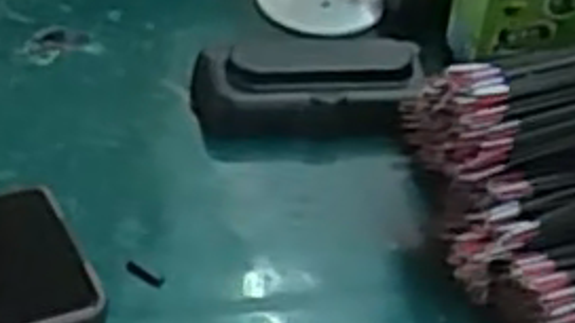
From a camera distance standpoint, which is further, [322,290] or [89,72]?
[89,72]

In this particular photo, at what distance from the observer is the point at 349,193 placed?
1.809 ft

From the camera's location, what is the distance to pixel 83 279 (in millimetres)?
463

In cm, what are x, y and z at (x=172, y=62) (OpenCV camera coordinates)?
(-5.4, -4.6, 59.0)

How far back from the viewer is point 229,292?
484 millimetres

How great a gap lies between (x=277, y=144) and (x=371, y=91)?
0.047 meters

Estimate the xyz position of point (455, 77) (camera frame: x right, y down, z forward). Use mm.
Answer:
(63, -32, 478)

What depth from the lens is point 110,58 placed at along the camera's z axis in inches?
23.37

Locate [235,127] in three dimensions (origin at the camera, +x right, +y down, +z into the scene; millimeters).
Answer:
(-23, -15, 555)

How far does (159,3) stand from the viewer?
632 mm

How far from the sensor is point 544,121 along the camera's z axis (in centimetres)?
48.0

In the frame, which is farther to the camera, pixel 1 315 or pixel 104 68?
pixel 104 68

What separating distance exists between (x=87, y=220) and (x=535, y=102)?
0.181 metres

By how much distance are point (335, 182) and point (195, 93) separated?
73 mm

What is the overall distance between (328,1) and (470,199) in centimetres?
17.7

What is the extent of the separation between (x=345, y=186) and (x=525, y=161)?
0.321 ft

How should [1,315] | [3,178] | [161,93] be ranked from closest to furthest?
1. [1,315]
2. [3,178]
3. [161,93]

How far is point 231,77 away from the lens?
0.556m

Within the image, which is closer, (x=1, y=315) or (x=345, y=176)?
(x=1, y=315)

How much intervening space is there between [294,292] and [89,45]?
18.1cm

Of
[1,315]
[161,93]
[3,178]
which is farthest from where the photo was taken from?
[161,93]

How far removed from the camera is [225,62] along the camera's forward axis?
0.560 metres

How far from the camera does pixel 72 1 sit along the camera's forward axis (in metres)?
0.626
